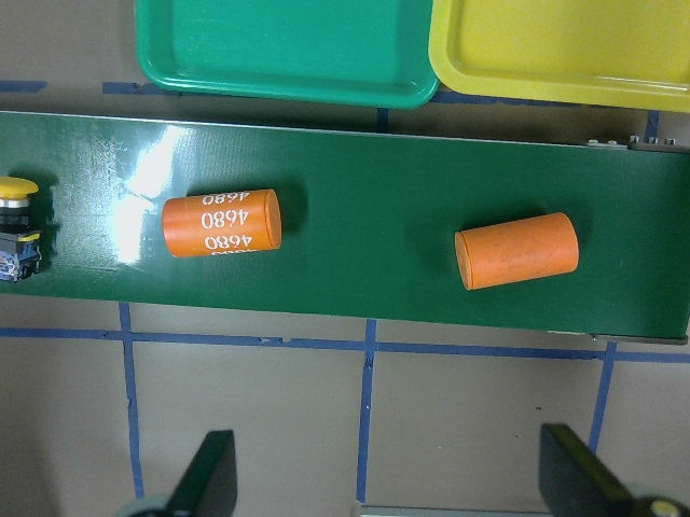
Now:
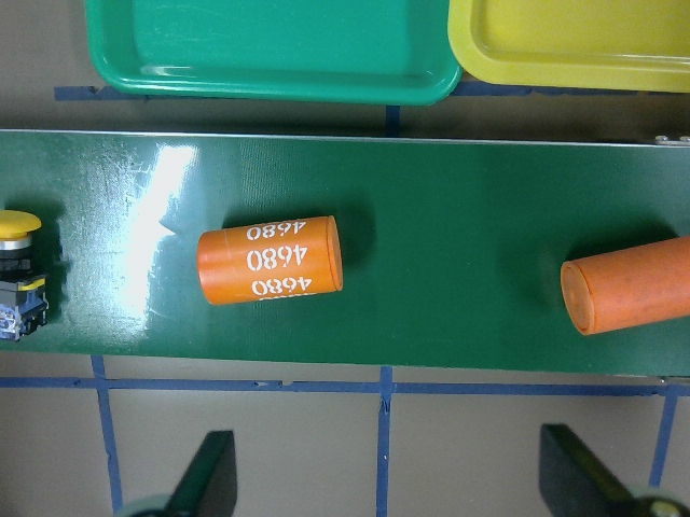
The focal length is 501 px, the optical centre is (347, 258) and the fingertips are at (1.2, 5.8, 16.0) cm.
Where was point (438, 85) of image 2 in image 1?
[419, 93]
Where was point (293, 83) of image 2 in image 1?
[299, 87]
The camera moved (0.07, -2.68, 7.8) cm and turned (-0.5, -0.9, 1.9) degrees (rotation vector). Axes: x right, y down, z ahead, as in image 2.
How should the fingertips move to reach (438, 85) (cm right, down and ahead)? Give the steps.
Same point in image 1: (419, 93)
Lens distortion: small
With the camera's turn undone = (419, 93) rotated by (0.5, 0.9, -1.9) degrees = (422, 85)
Disparity in x = 422 - 438 = -16 px
Pixels from centre = 422 - 347 = 75 px
Depth = (focal length * move right - pixels from centre * move ahead) / disparity = (501 * 0.07 - 75 * 7.8) / (-16) = (35.07 - 585) / (-16) = -549.93 / (-16) = 34.4 cm
Right of the camera = (x - centre x) * depth / focal length = (438 - 347) * 34.4 / 501 = 6.2 cm
Down from the camera = (y - centre y) * depth / focal length = (85 - 258) * 34.4 / 501 = -11.9 cm
From the fingertips = (right, down, depth) - fingertips = (6.2, -11.9, 34.4) - (1.2, 5.8, 16.0) = (5.0, -17.7, 18.4) cm
Between the fingers? no
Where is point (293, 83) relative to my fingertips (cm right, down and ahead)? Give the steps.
Same point in image 1: (299, 87)
Lens distortion: small
With the camera's turn undone = (299, 87) rotated by (0.5, 0.9, -1.9) degrees = (301, 84)
Disparity in x = 301 - 293 = 8 px, too small to triangulate
Estimated depth: about 33.9 cm
Right of the camera = (x - centre x) * depth / focal length = (293 - 347) * 33.9 / 501 = -3.7 cm
Down from the camera = (y - centre y) * depth / focal length = (83 - 258) * 33.9 / 501 = -11.8 cm
From the fingertips = (right, down, depth) - fingertips = (-3.7, -11.8, 33.9) - (1.2, 5.8, 16.0) = (-4.9, -17.6, 17.9) cm
Between the fingers? no
